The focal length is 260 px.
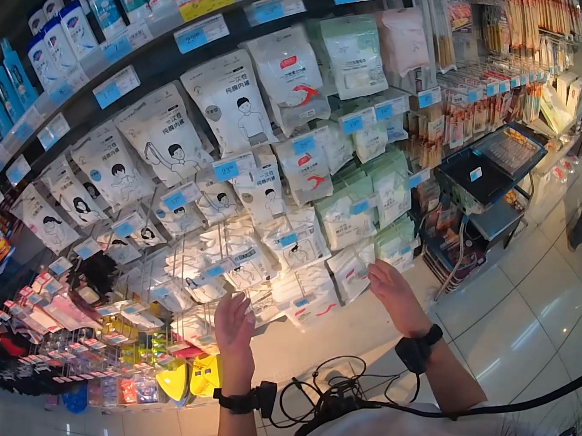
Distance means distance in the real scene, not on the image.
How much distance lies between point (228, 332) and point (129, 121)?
0.457 m

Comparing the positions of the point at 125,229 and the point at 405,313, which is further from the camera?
the point at 125,229

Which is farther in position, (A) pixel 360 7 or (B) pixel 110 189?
(A) pixel 360 7

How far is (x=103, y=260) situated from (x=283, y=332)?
0.926 metres

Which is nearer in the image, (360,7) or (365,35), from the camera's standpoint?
(365,35)

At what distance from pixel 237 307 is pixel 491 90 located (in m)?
0.896

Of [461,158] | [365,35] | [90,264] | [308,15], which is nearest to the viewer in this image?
[365,35]

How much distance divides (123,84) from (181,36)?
0.396 feet

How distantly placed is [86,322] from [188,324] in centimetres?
45.4

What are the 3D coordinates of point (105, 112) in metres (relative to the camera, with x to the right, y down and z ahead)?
(-0.546, -0.311, 0.578)

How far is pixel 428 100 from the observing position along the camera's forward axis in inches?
19.73

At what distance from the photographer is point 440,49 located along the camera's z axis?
1.824 ft

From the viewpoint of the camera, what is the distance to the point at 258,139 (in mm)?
517

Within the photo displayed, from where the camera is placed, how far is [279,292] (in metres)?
1.014

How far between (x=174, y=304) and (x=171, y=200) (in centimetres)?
57.2

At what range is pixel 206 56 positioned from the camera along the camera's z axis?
0.666 meters

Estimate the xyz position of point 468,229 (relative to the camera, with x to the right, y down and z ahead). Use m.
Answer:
(0.908, 0.064, 1.108)

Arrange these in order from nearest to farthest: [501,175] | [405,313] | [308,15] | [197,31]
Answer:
[197,31], [405,313], [308,15], [501,175]

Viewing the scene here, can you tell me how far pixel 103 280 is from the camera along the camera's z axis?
763 millimetres

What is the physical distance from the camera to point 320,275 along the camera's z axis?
3.404ft

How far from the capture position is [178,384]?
1139 mm

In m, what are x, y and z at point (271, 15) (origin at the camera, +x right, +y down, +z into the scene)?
(-0.028, -0.320, 0.320)

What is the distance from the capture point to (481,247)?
1.076m
